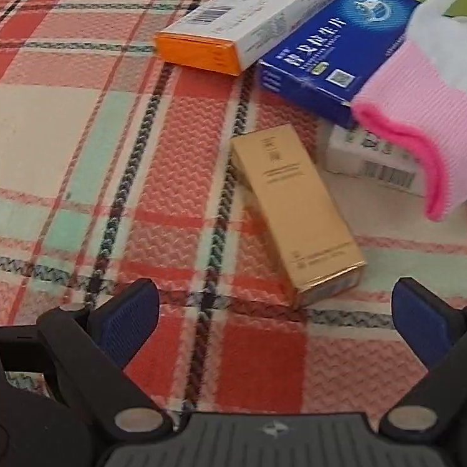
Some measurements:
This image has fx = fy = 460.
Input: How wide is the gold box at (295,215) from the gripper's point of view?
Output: Roughly 31 millimeters.
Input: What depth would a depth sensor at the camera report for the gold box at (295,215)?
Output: Estimated at 186 millimeters.
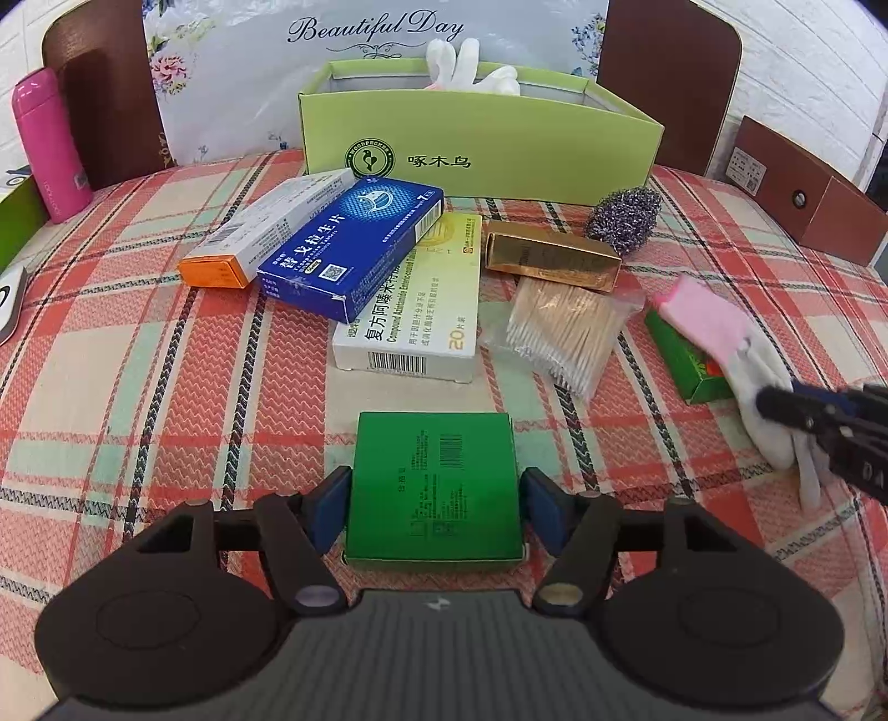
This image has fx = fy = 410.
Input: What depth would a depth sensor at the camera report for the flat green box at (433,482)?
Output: Estimated at 135 millimeters.
